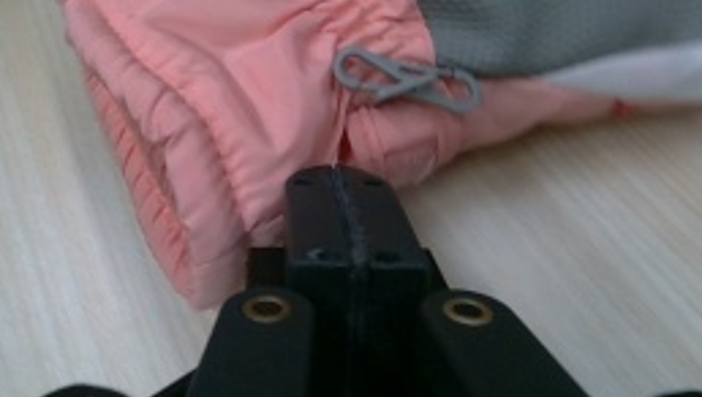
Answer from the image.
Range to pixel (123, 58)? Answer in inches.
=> 4.3 inches
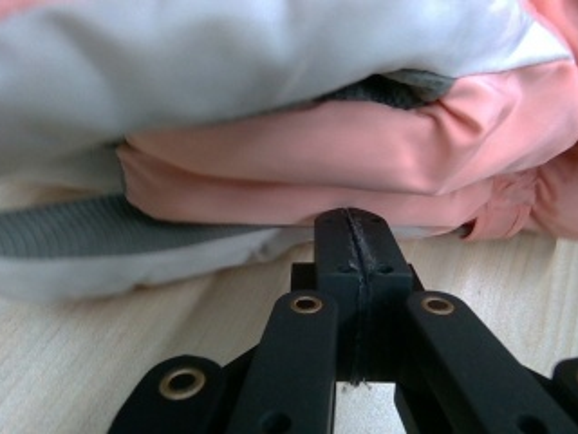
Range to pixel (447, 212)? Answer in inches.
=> 4.0 inches
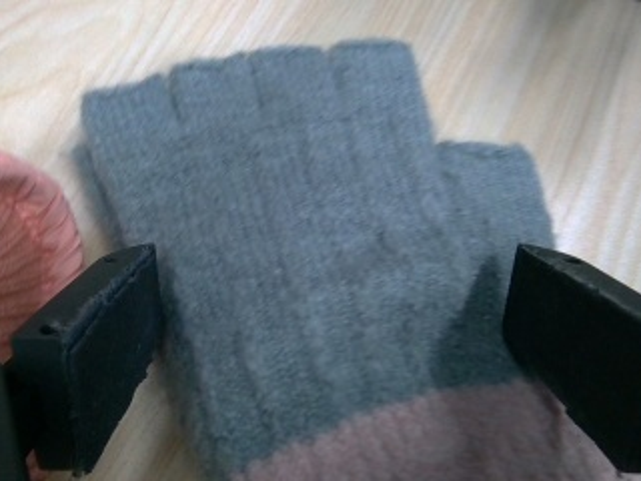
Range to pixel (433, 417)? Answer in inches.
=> 3.4 inches
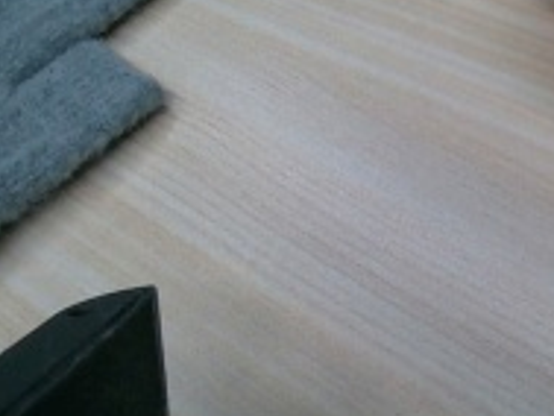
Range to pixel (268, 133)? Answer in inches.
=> 5.7 inches
